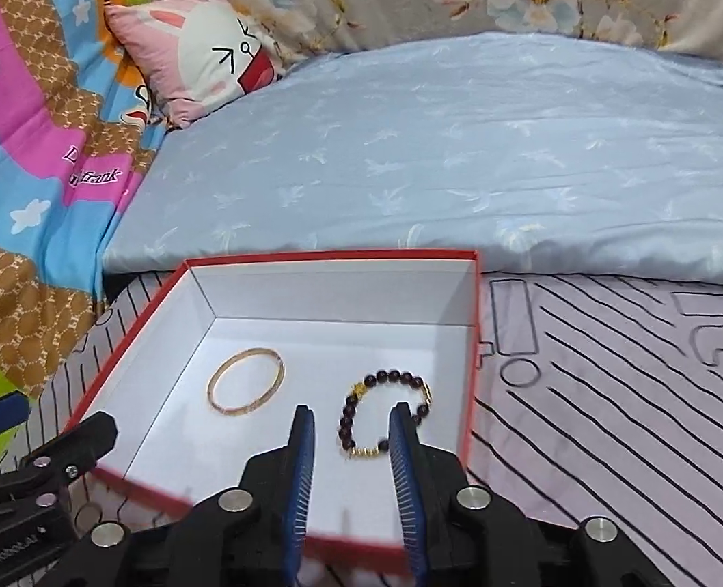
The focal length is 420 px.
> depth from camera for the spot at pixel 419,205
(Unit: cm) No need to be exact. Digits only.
37
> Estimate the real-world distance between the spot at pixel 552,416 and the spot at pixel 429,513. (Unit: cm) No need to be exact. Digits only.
19
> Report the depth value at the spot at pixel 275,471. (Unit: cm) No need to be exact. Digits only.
9
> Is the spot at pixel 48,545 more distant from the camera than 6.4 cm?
yes
